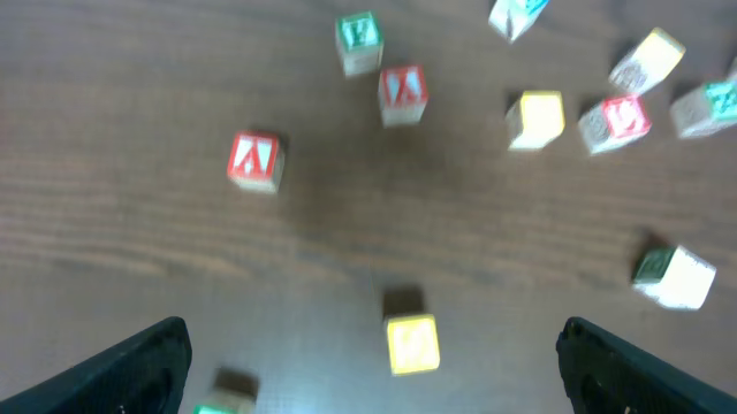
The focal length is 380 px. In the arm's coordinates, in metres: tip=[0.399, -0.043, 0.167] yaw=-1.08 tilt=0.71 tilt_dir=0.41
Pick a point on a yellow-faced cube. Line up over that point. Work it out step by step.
Yellow-faced cube: pixel (410, 329)
Going straight down, the gripper lands at: (352, 315)
Gap right in the picture ≈ 0.036 m
Gap up in the picture ≈ -0.008 m
Picture right, in the arm's axes = (cos(yaw), sin(yaw)) = (cos(-1.08), sin(-1.08)) = (0.471, -0.882)
Picture up, in the arm's axes = (-sin(yaw), cos(yaw)) = (0.882, 0.471)
Move = gap right × picture right + gap up × picture up = 0.036 × (0.471, -0.882) + (-0.008) × (0.882, 0.471) = (0.010, -0.036) m
Goal = tip + move = (0.399, -0.043) + (0.010, -0.036) = (0.409, -0.079) m
Length of the move = √(0.010² + (-0.036)²) = 0.037 m
Lined up already (within 0.02 m)? 0.037 ≥ 0.02, so no
